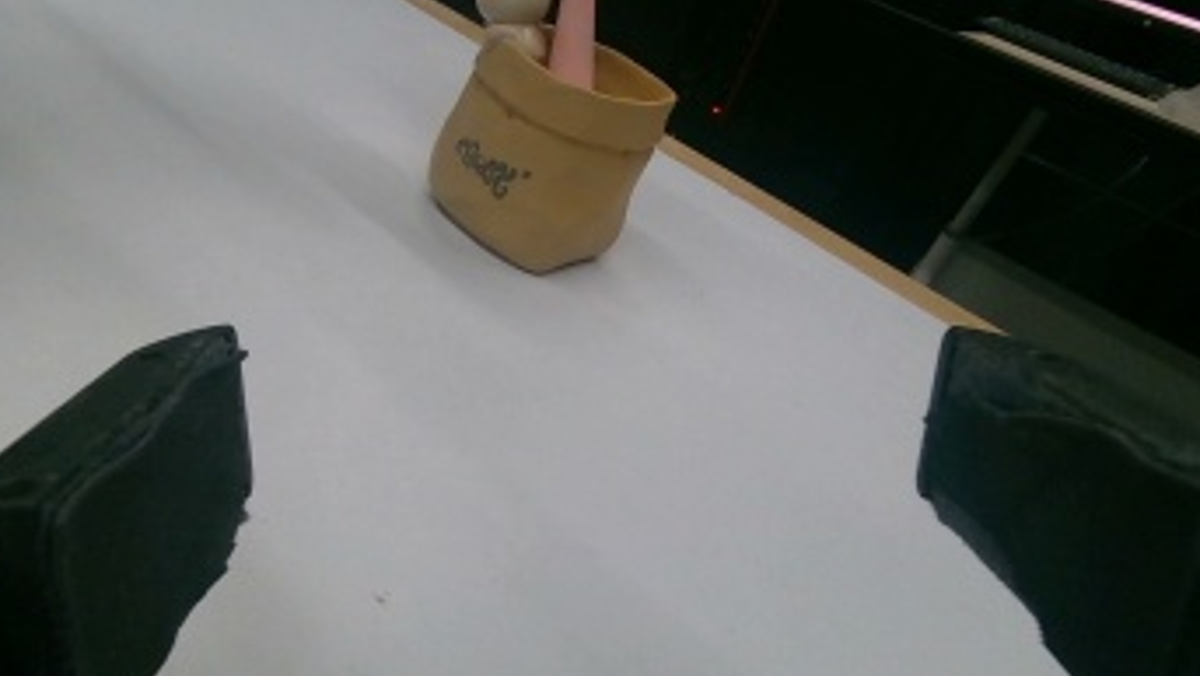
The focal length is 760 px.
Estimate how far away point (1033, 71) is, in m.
0.953
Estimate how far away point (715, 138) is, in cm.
193.1
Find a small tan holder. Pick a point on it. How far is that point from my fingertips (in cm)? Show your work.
Where the fingertips would meet: pixel (579, 352), depth ≈ 11.2 cm
Small tan holder: pixel (544, 145), depth ≈ 27.6 cm
Ahead = object depth − fingertip depth = 27.6 − 11.2 = 16.4 cm
Right of the fingertips ≈ 0.0 cm
Down from the fingertips ≈ -6.5 cm
Straight-line distance = √(ahead² + right² + down²) = √(16.4² + 0.0² + (-6.5)²) = 17.6 cm
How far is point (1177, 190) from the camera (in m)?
1.364
